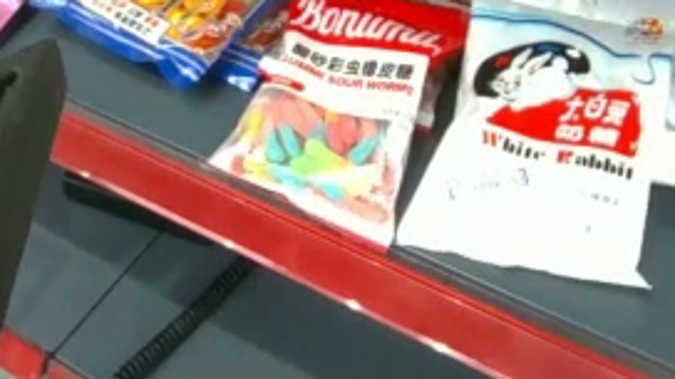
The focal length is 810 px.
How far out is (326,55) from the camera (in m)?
0.541

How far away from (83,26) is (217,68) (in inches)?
4.10

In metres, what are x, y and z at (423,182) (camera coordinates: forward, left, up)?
(0.501, -0.052, 0.005)

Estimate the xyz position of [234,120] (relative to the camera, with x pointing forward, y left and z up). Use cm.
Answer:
(54.9, 6.9, 4.7)

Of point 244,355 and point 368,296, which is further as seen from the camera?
point 244,355

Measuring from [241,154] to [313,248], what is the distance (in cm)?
7.6

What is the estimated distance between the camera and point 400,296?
0.494 m

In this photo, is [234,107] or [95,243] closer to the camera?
[234,107]

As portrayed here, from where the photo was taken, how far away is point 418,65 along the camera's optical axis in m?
0.513

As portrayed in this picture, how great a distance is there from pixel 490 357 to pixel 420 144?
0.440 feet

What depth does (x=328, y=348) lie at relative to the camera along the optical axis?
0.888m

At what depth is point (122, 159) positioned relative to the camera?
0.549m

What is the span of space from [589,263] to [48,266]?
2.257ft

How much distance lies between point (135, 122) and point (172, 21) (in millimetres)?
78

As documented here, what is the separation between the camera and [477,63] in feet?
1.712

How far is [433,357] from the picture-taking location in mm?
879

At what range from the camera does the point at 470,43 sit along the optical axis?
53.1 cm

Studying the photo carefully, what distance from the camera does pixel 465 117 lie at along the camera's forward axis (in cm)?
50.6

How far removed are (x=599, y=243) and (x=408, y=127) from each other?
12.9 cm

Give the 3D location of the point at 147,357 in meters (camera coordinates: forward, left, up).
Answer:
(0.881, 0.200, -0.177)
